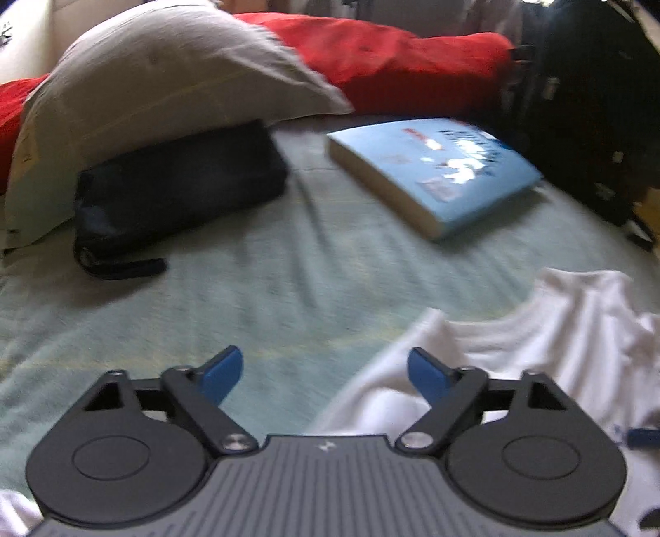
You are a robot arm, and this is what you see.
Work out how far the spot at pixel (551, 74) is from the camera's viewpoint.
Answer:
About 0.312 metres.
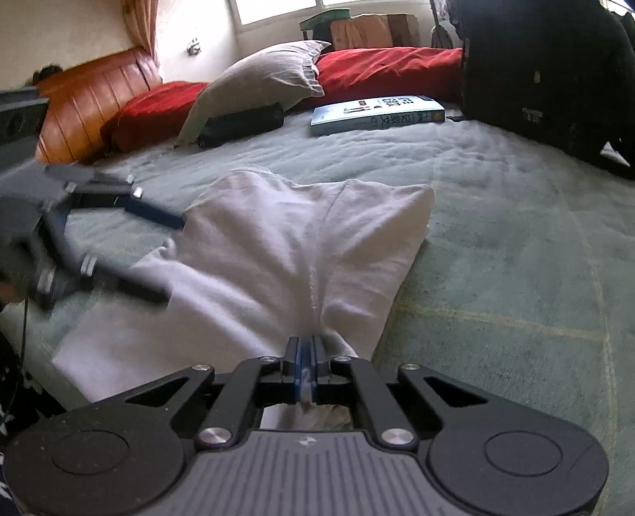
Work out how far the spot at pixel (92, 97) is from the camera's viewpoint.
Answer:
About 1.108 metres.
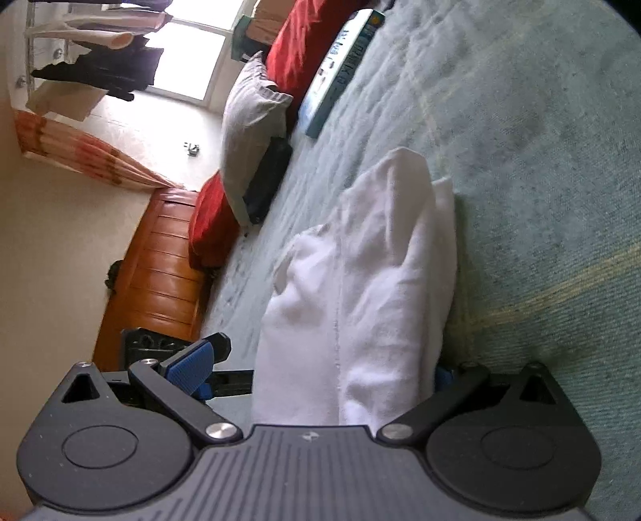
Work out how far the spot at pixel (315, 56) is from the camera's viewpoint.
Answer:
About 0.568 metres.
